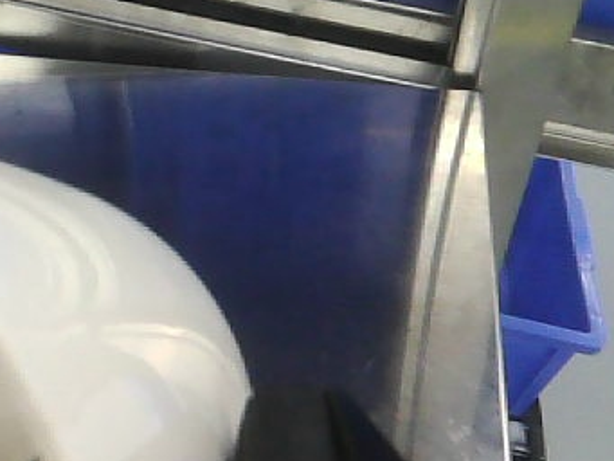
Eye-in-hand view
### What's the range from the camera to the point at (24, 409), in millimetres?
77 mm

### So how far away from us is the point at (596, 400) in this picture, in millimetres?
1595 mm

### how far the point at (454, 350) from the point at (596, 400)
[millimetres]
1242 mm

